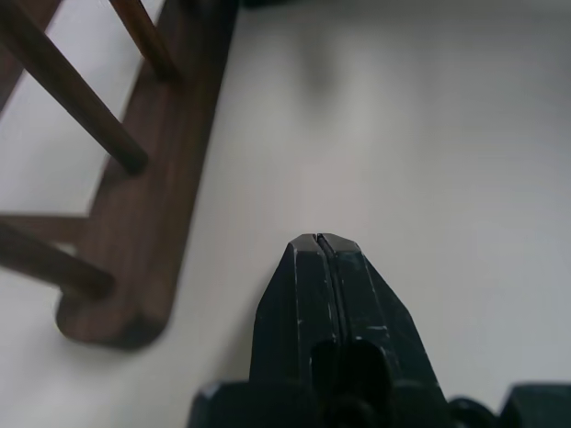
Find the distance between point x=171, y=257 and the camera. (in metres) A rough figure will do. 0.11 m
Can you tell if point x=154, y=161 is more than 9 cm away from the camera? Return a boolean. true
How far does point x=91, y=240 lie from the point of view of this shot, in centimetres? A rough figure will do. 11 cm
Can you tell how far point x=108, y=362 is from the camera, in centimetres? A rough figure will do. 10 cm
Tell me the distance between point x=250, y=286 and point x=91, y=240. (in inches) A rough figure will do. 2 in
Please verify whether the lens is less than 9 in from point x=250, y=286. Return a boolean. true
